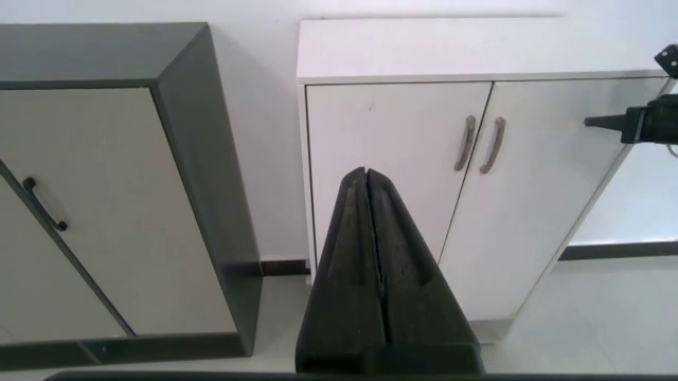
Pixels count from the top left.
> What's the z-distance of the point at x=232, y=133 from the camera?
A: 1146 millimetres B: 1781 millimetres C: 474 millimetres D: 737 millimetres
D
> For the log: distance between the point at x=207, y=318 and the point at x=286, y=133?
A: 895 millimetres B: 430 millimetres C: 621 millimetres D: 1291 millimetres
B
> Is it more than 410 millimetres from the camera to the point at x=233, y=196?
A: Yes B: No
A
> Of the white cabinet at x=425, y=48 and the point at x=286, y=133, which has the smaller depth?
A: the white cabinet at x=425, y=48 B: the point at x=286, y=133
A
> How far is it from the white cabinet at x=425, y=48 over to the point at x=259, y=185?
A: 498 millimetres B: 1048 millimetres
A
